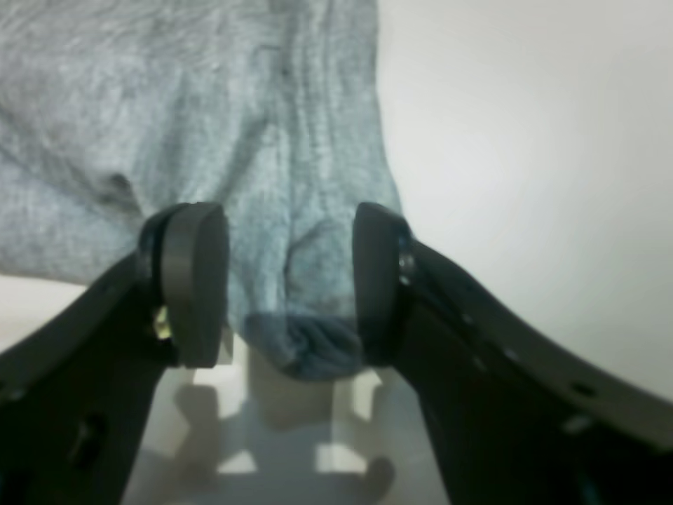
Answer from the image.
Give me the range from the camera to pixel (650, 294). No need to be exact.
0.15 m
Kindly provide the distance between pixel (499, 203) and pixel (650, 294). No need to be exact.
0.06 m
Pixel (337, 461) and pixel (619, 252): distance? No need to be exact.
0.12 m
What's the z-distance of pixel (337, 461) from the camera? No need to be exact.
0.14 m
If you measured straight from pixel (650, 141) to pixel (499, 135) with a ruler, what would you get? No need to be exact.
0.06 m
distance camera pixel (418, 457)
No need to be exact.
0.14 m
